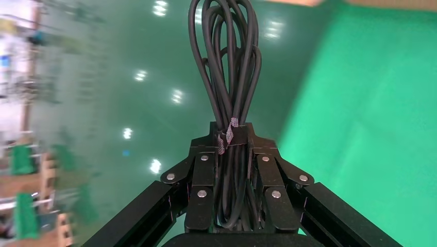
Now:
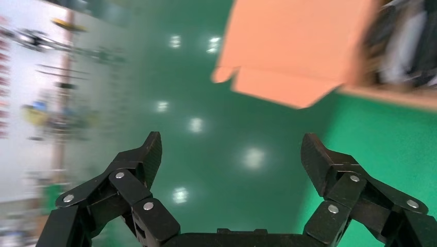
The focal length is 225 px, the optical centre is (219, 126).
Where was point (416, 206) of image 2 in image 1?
on the gripper
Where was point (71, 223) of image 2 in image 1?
on the gripper
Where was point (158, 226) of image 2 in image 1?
on the gripper
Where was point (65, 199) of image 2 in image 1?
on the gripper
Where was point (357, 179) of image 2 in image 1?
on the gripper
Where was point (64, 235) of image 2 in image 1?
on the gripper
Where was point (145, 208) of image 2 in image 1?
on the gripper
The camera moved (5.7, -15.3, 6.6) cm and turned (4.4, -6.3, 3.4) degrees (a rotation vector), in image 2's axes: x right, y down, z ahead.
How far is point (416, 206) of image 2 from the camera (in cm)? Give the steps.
Match in image 1: it moves with the camera, so can't triangulate
Depth ≈ 9.0 cm
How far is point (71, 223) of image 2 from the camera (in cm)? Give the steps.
Match in image 1: it moves with the camera, so can't triangulate
Depth ≈ 7.9 cm
